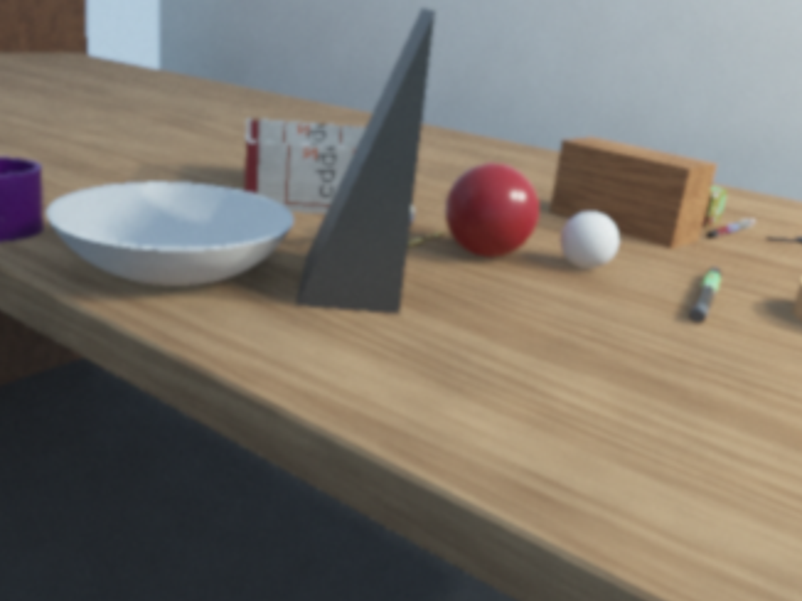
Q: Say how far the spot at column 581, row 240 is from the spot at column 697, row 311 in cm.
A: 9.6 centimetres.
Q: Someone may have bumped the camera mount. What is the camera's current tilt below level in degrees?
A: 21°.
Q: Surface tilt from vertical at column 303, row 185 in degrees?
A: 0°.
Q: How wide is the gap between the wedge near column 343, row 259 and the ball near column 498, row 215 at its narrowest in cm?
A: 4.6 centimetres.
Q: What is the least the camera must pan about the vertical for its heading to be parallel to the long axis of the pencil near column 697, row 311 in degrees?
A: 24°.
